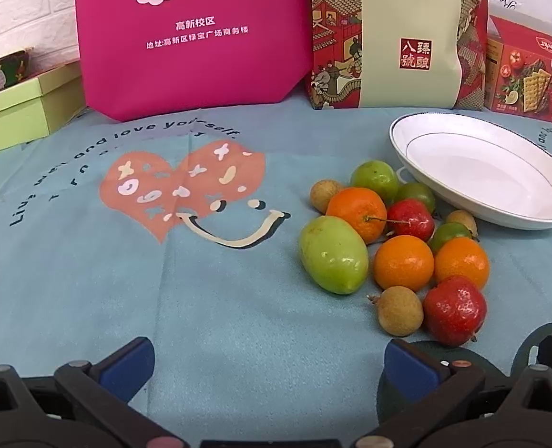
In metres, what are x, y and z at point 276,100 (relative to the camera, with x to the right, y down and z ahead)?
(0.001, -0.162, 0.443)

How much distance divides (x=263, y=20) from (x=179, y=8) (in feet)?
0.34

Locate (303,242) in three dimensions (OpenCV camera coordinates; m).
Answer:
(0.016, 0.011, 0.205)

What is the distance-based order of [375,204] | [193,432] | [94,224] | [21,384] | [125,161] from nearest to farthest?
1. [21,384]
2. [193,432]
3. [375,204]
4. [94,224]
5. [125,161]

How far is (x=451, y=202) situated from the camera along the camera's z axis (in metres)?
0.25

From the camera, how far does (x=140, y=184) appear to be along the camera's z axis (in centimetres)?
29.5

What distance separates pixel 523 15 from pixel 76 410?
803 mm

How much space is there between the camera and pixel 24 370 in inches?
5.96

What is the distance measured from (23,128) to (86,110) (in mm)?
112

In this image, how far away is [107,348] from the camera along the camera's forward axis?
0.546 ft

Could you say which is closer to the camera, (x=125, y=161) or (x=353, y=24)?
(x=125, y=161)

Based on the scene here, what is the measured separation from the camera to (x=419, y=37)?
0.36 metres

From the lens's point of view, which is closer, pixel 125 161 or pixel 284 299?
pixel 284 299

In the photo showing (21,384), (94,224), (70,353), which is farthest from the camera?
(94,224)

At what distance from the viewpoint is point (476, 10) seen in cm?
37.2

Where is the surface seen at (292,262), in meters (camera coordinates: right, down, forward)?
(0.010, 0.024, 0.218)

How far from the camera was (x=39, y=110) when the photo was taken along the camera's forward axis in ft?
1.32

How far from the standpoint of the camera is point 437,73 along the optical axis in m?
0.39

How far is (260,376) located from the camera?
0.15m

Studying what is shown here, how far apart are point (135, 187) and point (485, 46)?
49.6 centimetres

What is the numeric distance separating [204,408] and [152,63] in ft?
1.32

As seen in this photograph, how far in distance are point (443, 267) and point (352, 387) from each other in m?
0.09

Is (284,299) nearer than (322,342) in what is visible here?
No
